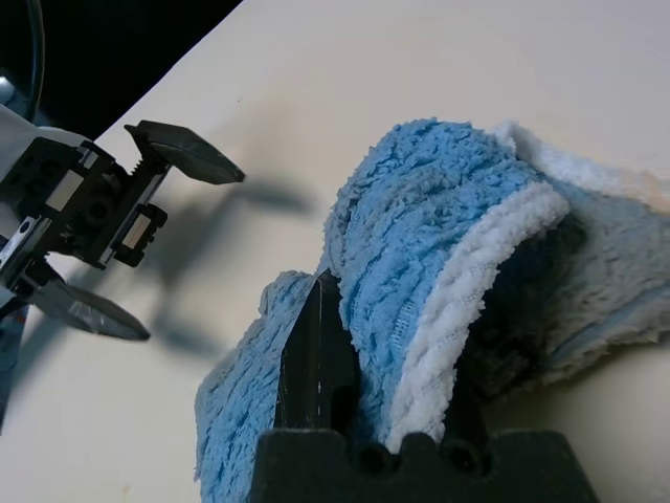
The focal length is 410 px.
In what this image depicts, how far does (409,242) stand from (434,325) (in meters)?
0.018

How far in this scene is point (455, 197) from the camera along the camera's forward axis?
0.092 metres

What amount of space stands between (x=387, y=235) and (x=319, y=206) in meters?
0.101

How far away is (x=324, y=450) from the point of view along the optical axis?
2.41 inches

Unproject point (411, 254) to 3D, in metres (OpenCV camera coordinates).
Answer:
(0.017, 0.001, 0.086)

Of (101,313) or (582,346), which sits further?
(101,313)

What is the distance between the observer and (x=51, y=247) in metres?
0.195

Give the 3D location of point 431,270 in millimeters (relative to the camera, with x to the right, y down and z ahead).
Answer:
(21, 4, 83)

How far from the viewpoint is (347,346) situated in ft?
0.286

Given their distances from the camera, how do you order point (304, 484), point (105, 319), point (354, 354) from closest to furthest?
point (304, 484) → point (354, 354) → point (105, 319)

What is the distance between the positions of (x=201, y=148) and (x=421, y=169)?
12.3 cm

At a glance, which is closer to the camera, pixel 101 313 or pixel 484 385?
pixel 484 385

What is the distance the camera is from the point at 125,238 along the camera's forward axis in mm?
215

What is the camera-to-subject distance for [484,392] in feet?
0.359

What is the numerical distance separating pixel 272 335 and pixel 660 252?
0.324ft

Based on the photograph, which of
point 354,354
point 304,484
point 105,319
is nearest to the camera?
point 304,484

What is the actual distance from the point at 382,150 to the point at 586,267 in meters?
0.059

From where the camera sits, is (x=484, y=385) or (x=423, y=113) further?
(x=423, y=113)

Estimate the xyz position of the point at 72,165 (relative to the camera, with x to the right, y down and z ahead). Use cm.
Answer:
(-12.4, -4.1, 19.7)

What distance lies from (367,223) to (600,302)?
2.36 inches

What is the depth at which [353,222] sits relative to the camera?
0.361ft

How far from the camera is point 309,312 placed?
9.8 centimetres

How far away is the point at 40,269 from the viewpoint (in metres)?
0.188
